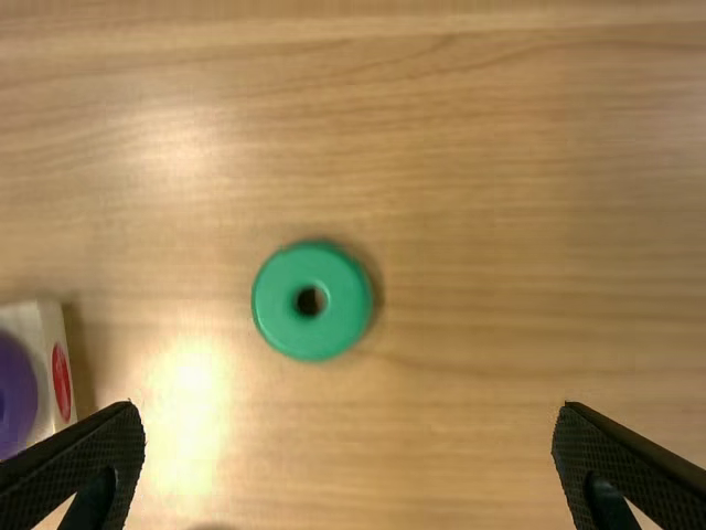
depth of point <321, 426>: 8.5 inches
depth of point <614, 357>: 8.2 inches
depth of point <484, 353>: 8.4 inches
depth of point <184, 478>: 8.6 inches
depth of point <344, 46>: 8.7 inches
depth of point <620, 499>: 3.1 inches
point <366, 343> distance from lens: 8.5 inches
